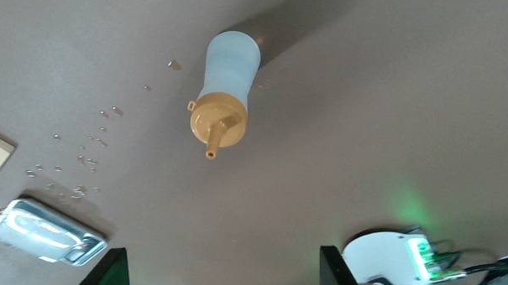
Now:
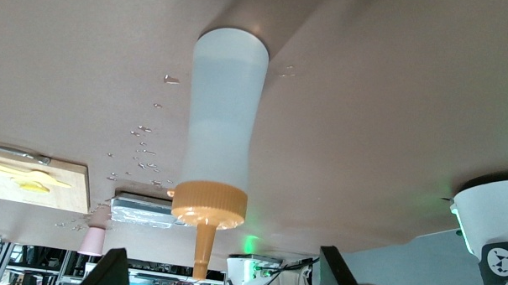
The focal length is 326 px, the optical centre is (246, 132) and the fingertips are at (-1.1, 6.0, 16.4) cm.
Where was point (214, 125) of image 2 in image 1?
[230, 72]
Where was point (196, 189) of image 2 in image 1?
[219, 96]
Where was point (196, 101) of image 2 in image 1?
[215, 63]
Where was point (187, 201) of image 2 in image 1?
[213, 101]
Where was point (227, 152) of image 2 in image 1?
[241, 87]
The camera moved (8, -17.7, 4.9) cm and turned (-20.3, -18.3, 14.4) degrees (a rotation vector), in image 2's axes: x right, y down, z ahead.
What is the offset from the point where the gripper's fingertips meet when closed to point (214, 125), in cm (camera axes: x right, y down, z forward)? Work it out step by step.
In image 1: (230, 72)
Lens distortion: small
Without the rotation = (230, 72) rotated by (20.3, 18.3, -14.4) degrees = (308, -73)
Disparity in y = -73 - 125 = -198 px
Pixels from centre = -73 - 132 = -205 px
Depth = (focal length * move down - pixels from centre * move ahead) / disparity = (326 * (-17.7) - (-205) * 4.9) / (-198) = (-5770.2 - (-1004.5)) / (-198) = -4765.7 / (-198) = 24.1 cm
Right of the camera = (x - centre x) * depth / focal length = (214 - 246) * 24.1 / 326 = -2.4 cm
Down from the camera = (y - centre y) * depth / focal length = (125 - 132) * 24.1 / 326 = -0.5 cm
From the fingertips = (right, down, depth) - fingertips = (-2.4, -0.5, 24.1) - (-1.1, 6.0, 16.4) = (-1.3, -6.5, 7.7) cm
Is that point where the fingertips would close? no
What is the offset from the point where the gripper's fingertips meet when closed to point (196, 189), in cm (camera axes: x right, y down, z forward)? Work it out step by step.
In image 1: (219, 96)
Lens distortion: small
Without the rotation = (219, 96) rotated by (20.3, 18.3, -14.4) degrees = (302, -38)
Disparity in y = -38 - 189 = -227 px
Pixels from centre = -38 - 132 = -170 px
Depth = (focal length * move down - pixels from centre * move ahead) / disparity = (326 * (-17.7) - (-170) * 4.9) / (-227) = (-5770.2 - (-833)) / (-227) = -4937.2 / (-227) = 21.7 cm
Right of the camera = (x - centre x) * depth / focal length = (196 - 246) * 21.7 / 326 = -3.3 cm
Down from the camera = (y - centre y) * depth / focal length = (189 - 132) * 21.7 / 326 = 3.8 cm
From the fingertips = (right, down, depth) - fingertips = (-3.3, 3.8, 21.7) - (-1.1, 6.0, 16.4) = (-2.2, -2.2, 5.3) cm
Is that point where the fingertips would close? no
